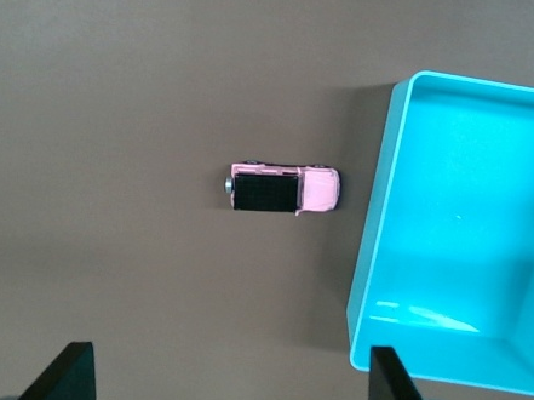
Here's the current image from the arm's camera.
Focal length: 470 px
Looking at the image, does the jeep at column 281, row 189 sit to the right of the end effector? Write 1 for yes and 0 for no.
1

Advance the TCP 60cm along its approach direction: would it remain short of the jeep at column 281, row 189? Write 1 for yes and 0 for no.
0

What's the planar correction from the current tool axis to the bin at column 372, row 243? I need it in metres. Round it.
Right 0.12m and down 0.04m.

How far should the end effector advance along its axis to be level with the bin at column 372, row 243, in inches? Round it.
~12in.

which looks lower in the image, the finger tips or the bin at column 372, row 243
The finger tips.

